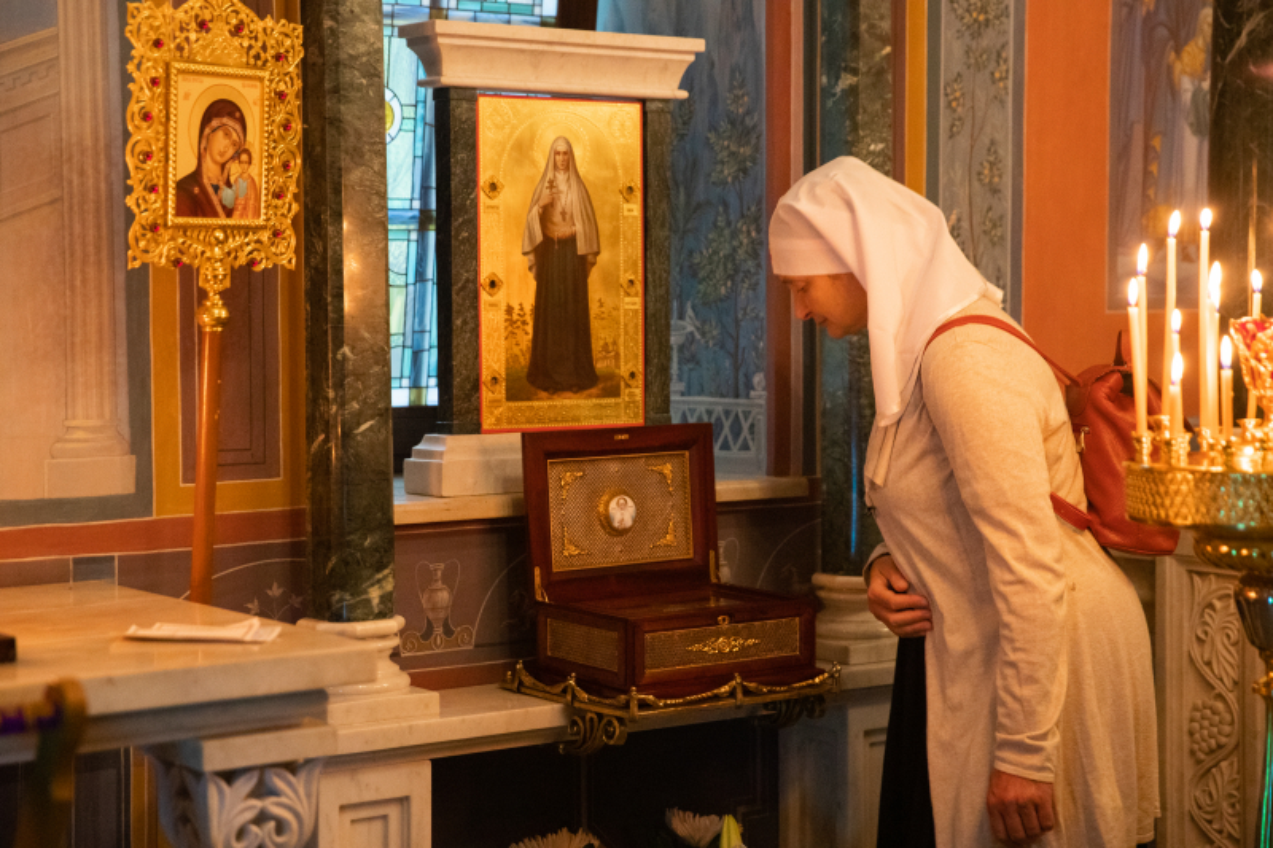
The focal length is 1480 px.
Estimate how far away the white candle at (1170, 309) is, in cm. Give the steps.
Edges: (1173, 210), (1167, 404)
Real size ≈ 23.0 cm
Apparent size = √((1173 - 1167)² + (404 - 210)²) = 194 px
Depth = focal length · real size / apparent size = 1480 · 23.0 / 194 = 175.5 cm
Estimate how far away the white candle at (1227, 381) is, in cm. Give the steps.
Edges: (1227, 334), (1226, 440)
Real size ≈ 12.1 cm
Apparent size = √((1227 - 1226)² + (440 - 334)²) = 106 px
Depth = focal length · real size / apparent size = 1480 · 12.1 / 106 = 168.9 cm
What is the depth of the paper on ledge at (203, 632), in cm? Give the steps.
Edges: (127, 630), (281, 629)
Real size ≈ 28.0 cm
Apparent size = √((281 - 127)² + (630 - 629)²) = 154 px
Depth = focal length · real size / apparent size = 1480 · 28.0 / 154 = 269.1 cm
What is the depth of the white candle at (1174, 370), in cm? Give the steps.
Edges: (1174, 309), (1173, 431)
Real size ≈ 13.9 cm
Apparent size = √((1174 - 1173)² + (431 - 309)²) = 122 px
Depth = focal length · real size / apparent size = 1480 · 13.9 / 122 = 168.6 cm
